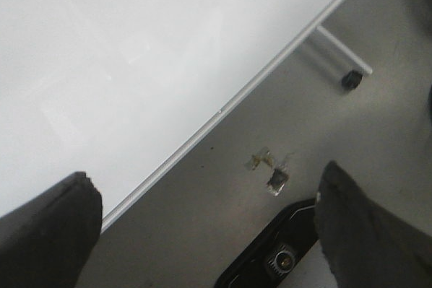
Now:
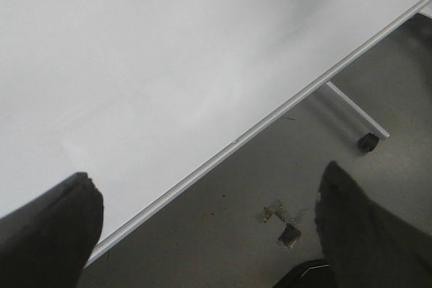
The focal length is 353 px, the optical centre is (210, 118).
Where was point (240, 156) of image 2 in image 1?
hidden
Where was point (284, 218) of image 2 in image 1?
[272, 163]
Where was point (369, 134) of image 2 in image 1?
[353, 72]
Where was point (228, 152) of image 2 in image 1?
[213, 123]
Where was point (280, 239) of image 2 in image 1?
[269, 184]
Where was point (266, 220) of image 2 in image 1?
[254, 167]
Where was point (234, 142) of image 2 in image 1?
[218, 112]
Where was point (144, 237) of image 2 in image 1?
hidden
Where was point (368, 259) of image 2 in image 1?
on the gripper
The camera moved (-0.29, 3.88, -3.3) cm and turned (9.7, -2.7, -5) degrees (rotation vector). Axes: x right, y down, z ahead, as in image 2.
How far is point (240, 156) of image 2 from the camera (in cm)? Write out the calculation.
In image 1: hidden, so can't triangulate
Depth by eye ≈ 121.9 cm
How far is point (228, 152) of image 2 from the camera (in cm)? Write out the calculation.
In image 1: (213, 123)
Lens distortion: small
Without the rotation = (213, 123) rotated by (-9.7, 2.7, 5) degrees = (227, 184)
Disparity in y = 184 - 152 = 32 px
Pixels from centre = 184 - 118 = 66 px
Depth = (focal length * move down - pixels from centre * move ahead) / disparity = (353 * 3.88 - 66 * (-3.3)) / 32 = (1369.64 - (-217.8)) / 32 = 1587.44 / 32 = 49.6 cm
